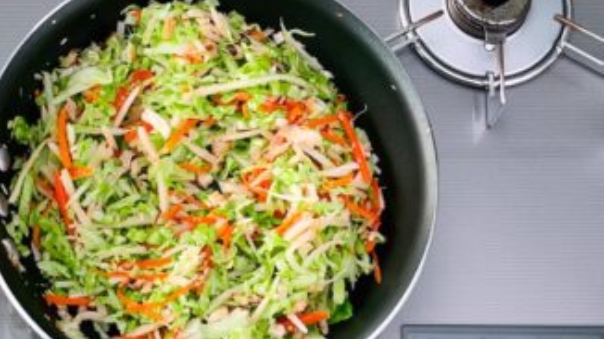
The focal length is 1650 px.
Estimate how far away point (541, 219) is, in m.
0.974
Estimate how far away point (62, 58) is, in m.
0.961
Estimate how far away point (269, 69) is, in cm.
95.2
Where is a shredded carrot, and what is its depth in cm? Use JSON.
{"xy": [356, 145], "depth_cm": 94.7}
